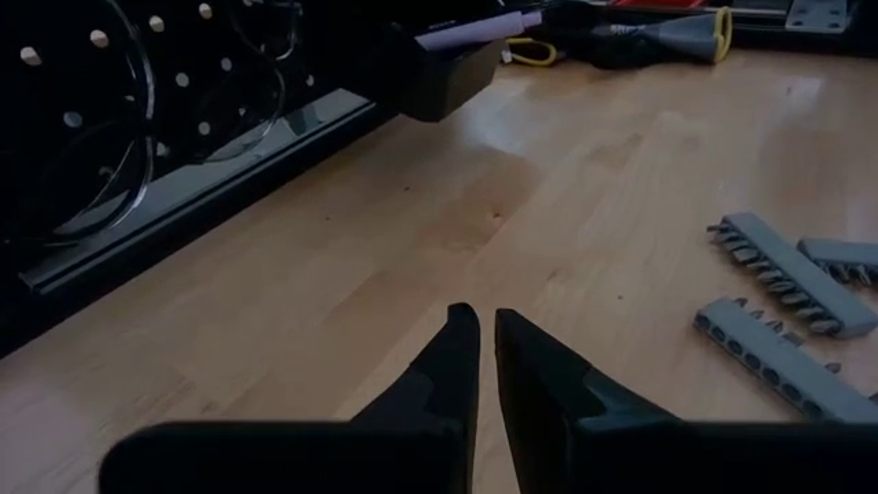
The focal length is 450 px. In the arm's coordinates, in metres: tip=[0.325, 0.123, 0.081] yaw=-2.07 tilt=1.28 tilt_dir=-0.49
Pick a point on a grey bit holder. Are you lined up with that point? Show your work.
Grey bit holder: pixel (840, 317)
Where the gripper would land if it went straight down: (479, 491)
Offset right in the picture ≈ 0.162 m
Offset up in the picture ≈ 0.061 m
Picture right, in the arm's axes = (cos(yaw), sin(yaw)) = (cos(-2.07), sin(-2.07)) = (-0.479, -0.878)
Picture up, in the arm's axes = (-sin(yaw), cos(yaw)) = (0.878, -0.479)
Move = offset right × picture right + offset up × picture up = 0.162 × (-0.479, -0.878) + 0.061 × (0.878, -0.479) = (-0.024, -0.171) m
Goal = tip + move = (0.325, 0.123) + (-0.024, -0.171) = (0.301, -0.048) m
Distance to move = √((-0.024)² + (-0.171)²) = 0.173 m
Lined up (within 0.02 m)? 0.173 ≥ 0.02, so no
